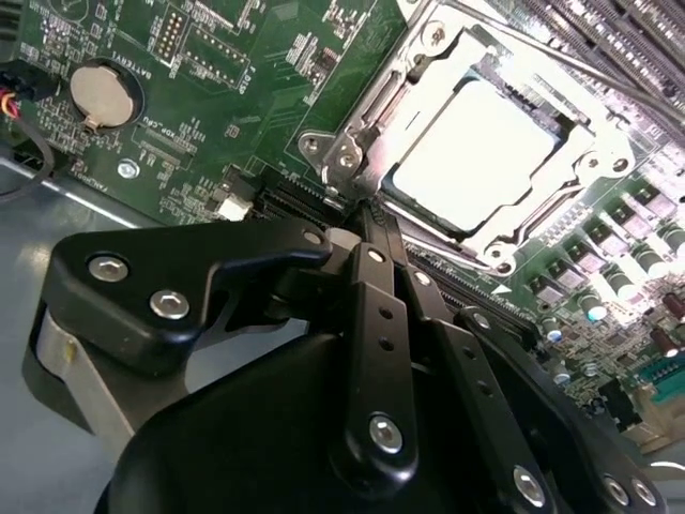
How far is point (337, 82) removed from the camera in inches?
5.45

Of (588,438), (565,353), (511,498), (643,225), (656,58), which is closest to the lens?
(511,498)

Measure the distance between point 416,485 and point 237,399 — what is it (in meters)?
0.032

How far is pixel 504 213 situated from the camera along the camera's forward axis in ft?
0.513

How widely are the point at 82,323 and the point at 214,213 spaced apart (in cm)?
10.3

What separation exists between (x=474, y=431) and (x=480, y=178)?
0.317ft

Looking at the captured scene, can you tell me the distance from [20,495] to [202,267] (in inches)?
10.45

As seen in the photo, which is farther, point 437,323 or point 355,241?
point 355,241

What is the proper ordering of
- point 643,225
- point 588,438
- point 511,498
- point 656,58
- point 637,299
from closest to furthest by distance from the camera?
point 511,498
point 588,438
point 656,58
point 643,225
point 637,299

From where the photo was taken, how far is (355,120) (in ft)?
0.459

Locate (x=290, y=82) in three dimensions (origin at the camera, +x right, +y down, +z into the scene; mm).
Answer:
(-17, -56, 139)

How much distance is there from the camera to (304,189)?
0.161 metres

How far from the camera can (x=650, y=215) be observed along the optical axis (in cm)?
15.9

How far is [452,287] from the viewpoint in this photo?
18.2 centimetres

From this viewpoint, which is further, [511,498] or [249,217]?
[249,217]

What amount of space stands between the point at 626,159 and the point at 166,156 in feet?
0.542

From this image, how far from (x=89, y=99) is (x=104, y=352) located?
10.5 cm

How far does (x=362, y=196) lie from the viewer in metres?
0.158

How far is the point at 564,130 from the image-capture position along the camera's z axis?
139mm

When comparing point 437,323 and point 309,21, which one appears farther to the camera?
point 309,21

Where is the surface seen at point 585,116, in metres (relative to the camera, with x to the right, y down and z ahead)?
(0.081, -0.046, 0.139)

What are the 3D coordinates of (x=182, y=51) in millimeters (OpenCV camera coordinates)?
(-51, -65, 135)

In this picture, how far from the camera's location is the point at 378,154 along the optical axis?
0.474 feet
